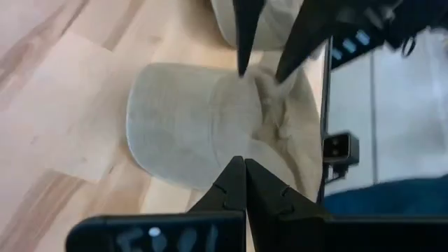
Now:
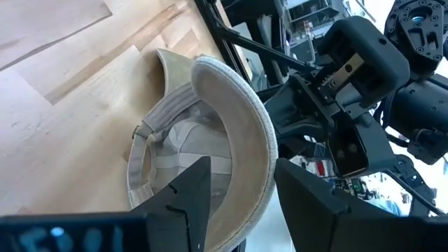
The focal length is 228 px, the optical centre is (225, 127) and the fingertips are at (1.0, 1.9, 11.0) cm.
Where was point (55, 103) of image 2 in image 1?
[114, 49]
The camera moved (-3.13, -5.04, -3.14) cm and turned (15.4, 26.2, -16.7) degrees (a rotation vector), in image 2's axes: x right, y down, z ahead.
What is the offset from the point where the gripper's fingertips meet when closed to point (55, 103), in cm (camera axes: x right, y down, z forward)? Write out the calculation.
In image 1: (114, 49)
Lens distortion: small
Without the rotation = (114, 49) rotated by (-15.4, -26.2, 16.7) degrees = (-12, 42)
Disparity in x = -12 − 55 = -67 px
Pixels from centre = -12 − 225 = -237 px
Depth = (focal length × move right − pixels from centre × move ahead) / disparity = (228 × (-3.13) − (-237) × (-3.14)) / (-67) = (-713.64 − 744.18) / (-67) = -1457.82 / (-67) = 21.8 cm
Right of the camera ≈ -16.5 cm
Down from the camera ≈ -2.3 cm
From the fingertips = (right, down, depth) − fingertips = (-16.5, -2.3, 21.8) − (1.0, 1.9, 11.0) = (-17.5, -4.2, 10.8) cm
Would closing now pinch that exact spot? no
